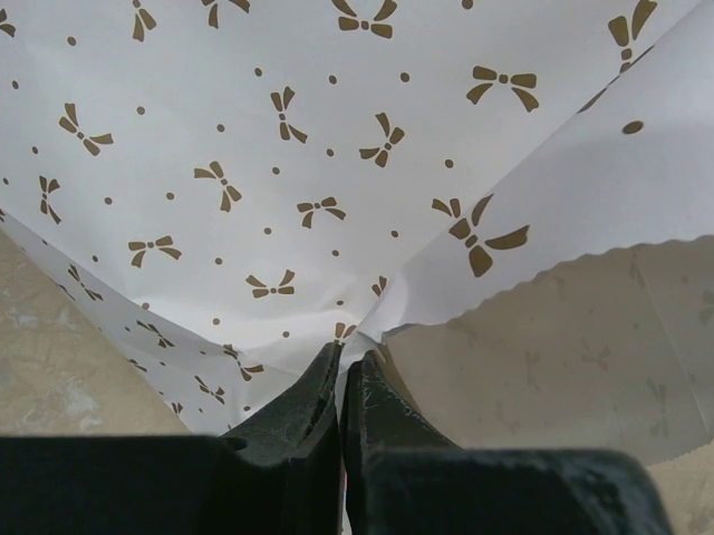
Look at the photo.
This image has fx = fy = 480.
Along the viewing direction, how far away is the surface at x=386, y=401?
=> About 9.5 cm.
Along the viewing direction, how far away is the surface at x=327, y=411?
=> About 9.2 cm.
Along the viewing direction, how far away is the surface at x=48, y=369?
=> About 29.6 cm.
